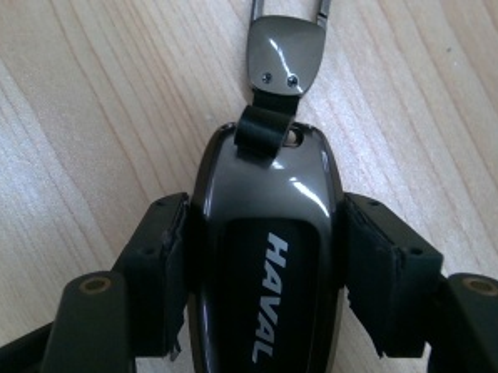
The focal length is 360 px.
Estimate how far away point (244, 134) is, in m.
0.079
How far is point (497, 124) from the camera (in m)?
0.106
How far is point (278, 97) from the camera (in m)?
0.092
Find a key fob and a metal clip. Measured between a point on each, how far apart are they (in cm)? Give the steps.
Key fob: at (266, 201), depth ≈ 8.1 cm
Metal clip: at (286, 37), depth ≈ 9.8 cm
Difference in the image plane ≈ 4.5 cm
Depth difference = 9.8 − 8.1 = 1.7 cm
Straight-line distance = √(difference in the image plane² + depth difference²) = √(4.5² + 1.7²) = 4.8 cm
